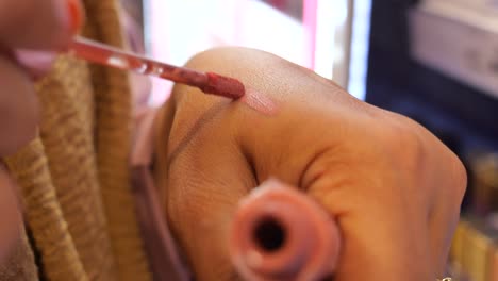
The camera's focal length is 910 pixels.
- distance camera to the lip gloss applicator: 9.2 inches.
